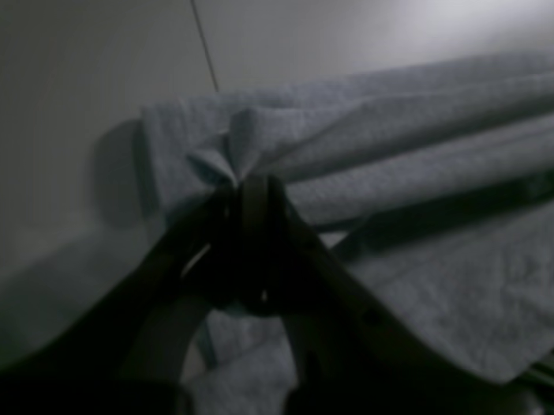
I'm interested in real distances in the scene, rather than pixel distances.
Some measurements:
What's the length of the vector from the spot at pixel (78, 231) to the spot at pixel (54, 69)?

Around 7.6 cm.

What's the spatial distance between the spot at pixel (41, 148) and the spot at pixel (244, 18)?

It's about 11.6 cm.

Compute the depth of the spot at pixel (244, 18) in camera coordinates.

The depth is 15.5 cm.

Distance of the spot at pixel (78, 231) from the lens?

Roughly 14.1 cm.

